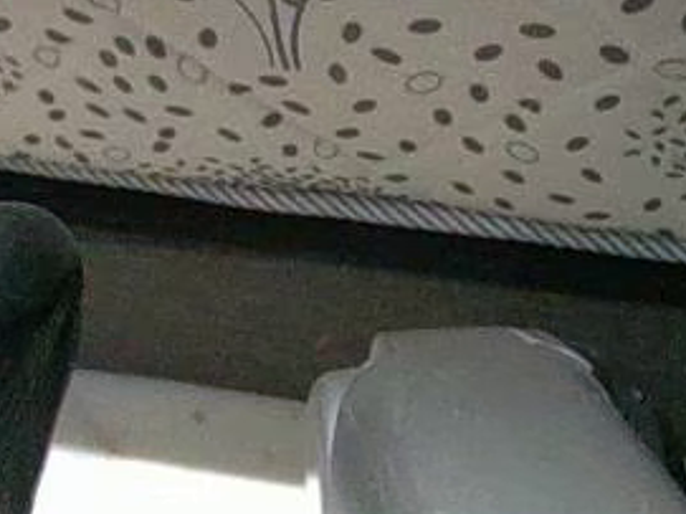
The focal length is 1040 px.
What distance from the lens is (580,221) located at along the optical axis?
1.064ft

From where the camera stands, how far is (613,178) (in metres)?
0.300

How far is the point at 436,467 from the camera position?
17.4 centimetres

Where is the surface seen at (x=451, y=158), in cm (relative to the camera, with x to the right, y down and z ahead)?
(3.2, -2.9, 30.6)

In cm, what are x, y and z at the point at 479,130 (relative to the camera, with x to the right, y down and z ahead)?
(3.8, -3.6, 28.9)

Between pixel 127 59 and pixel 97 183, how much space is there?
9.4cm

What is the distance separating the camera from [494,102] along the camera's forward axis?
0.276 metres

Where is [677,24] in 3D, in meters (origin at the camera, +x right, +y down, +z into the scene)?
(0.076, -0.053, 0.232)

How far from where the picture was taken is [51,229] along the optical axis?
0.095 m

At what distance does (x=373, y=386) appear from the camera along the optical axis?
0.212 meters

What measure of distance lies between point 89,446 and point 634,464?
15.91 inches

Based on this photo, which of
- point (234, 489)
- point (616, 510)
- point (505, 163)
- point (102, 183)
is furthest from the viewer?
point (234, 489)

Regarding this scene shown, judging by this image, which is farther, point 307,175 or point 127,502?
point 127,502

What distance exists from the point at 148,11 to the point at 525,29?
98 mm

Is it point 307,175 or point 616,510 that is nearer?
point 616,510

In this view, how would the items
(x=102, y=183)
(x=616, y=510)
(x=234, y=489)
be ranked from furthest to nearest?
(x=234, y=489), (x=102, y=183), (x=616, y=510)

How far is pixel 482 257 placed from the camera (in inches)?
14.31

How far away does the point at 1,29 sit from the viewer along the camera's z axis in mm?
288

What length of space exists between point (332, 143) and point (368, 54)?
4.9 cm

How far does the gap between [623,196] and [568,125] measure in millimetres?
41

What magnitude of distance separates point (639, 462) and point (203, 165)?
20.2 cm

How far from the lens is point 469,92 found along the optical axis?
273mm
